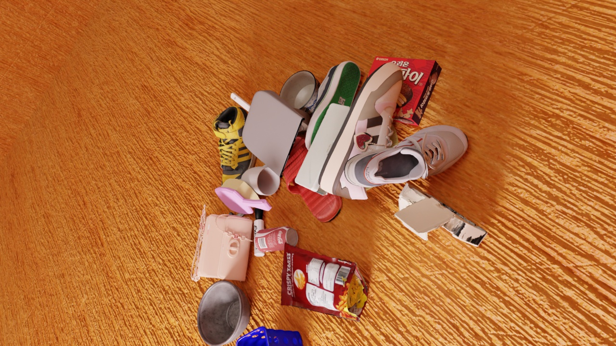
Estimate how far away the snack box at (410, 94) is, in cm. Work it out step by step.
Edge pixels: (368, 73), (440, 73)
Real size parallel to the image plane ≈ 15.7 cm
Size in the image = 440 - 368 = 72 px
Focal length ≈ 440 px
Depth = focal length · real size / size in the image = 440 · 15.7 / 72 = 95.9 cm
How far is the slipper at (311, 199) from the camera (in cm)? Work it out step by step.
Edge pixels: (291, 148), (332, 219)
Real size parallel to the image plane ≈ 19.2 cm
Size in the image = √((332 - 291)² + (219 - 148)²) = 82 px
Depth = focal length · real size / size in the image = 440 · 19.2 / 82 = 103.0 cm
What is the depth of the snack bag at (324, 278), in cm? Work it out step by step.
Edge pixels: (282, 274), (367, 292)
Real size parallel to the image plane ≈ 17.9 cm
Size in the image = √((367 - 282)² + (292 - 274)²) = 87 px
Depth = focal length · real size / size in the image = 440 · 17.9 / 87 = 90.5 cm
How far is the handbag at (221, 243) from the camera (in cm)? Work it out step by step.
Edge pixels: (205, 206), (192, 279)
Real size parallel to the image plane ≈ 19.0 cm
Size in the image = √((205 - 192)² + (279 - 206)²) = 74 px
Depth = focal length · real size / size in the image = 440 · 19.0 / 74 = 113.0 cm
